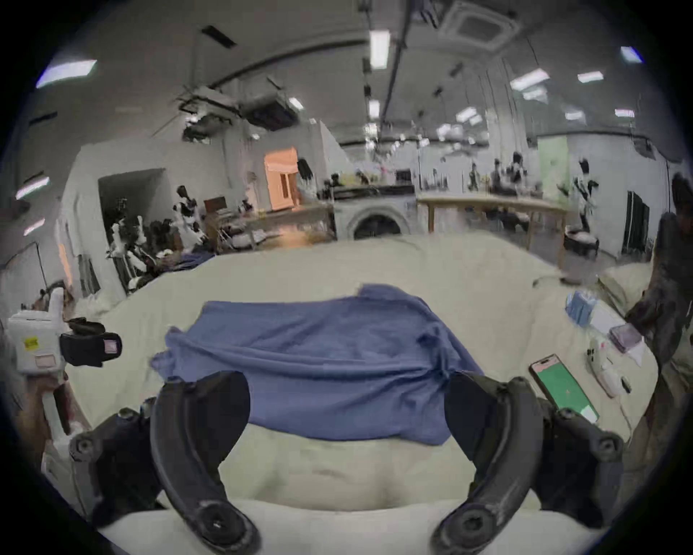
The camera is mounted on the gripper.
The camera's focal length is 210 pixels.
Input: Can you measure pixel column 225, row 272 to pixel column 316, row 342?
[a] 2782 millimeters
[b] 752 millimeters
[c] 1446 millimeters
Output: b
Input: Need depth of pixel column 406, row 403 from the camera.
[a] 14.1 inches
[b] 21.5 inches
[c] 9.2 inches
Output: c
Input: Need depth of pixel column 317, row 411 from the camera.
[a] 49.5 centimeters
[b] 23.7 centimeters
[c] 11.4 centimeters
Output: b
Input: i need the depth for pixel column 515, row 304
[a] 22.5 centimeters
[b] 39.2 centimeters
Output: b
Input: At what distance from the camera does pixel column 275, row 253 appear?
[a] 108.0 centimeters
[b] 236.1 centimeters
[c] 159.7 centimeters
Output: a
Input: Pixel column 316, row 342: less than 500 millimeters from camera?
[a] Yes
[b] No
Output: a
